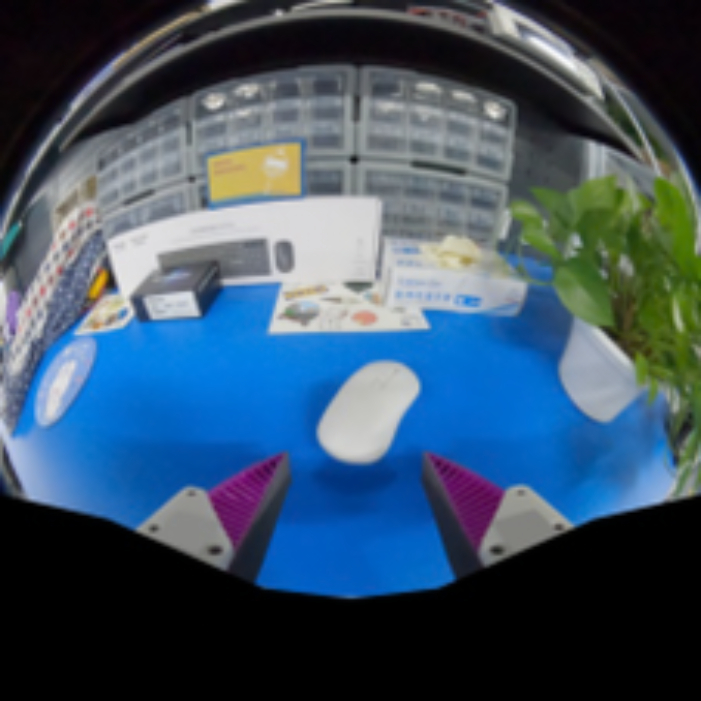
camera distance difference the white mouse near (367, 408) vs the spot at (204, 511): 147 millimeters
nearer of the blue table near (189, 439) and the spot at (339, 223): the blue table near (189, 439)
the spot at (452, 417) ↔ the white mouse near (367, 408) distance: 90 millimeters
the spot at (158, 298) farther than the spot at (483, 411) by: 78 millimeters
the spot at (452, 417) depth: 251 millimeters
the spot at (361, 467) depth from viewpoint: 213 millimeters
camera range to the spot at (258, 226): 365 millimeters
